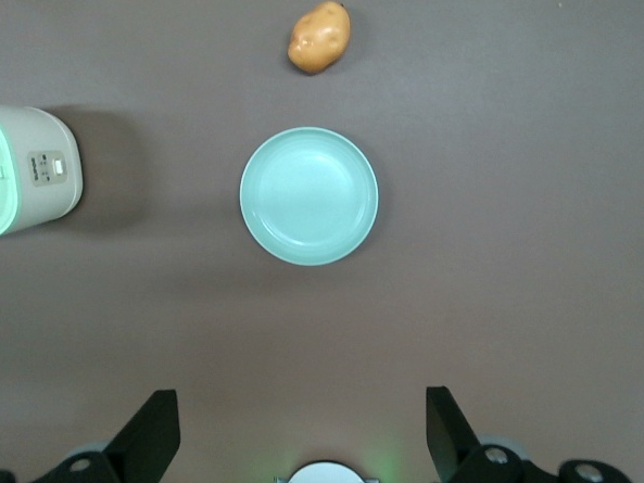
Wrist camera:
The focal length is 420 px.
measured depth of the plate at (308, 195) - 61.2 cm
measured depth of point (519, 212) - 60.8 cm
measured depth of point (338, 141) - 58.2 cm
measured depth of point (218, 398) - 71.6 cm
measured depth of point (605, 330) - 64.5 cm
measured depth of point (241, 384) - 70.6 cm
